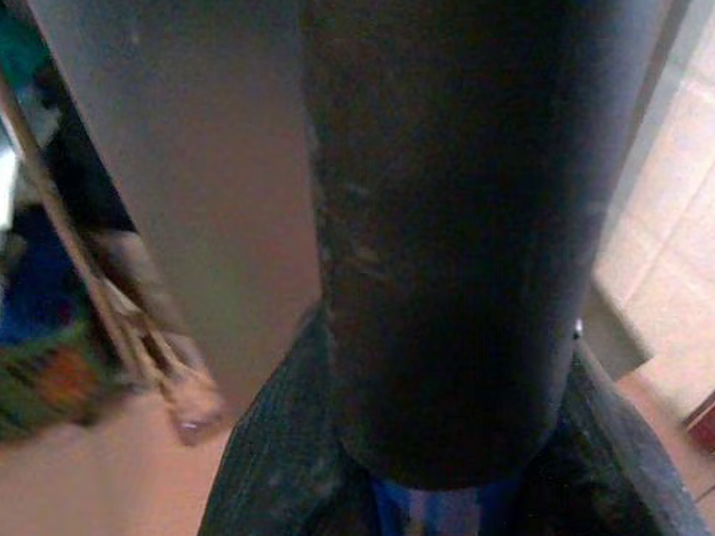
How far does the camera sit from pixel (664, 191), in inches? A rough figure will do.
30 in
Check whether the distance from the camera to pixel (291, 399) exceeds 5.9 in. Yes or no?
No
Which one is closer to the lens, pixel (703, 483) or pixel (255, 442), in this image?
Pixel (255, 442)
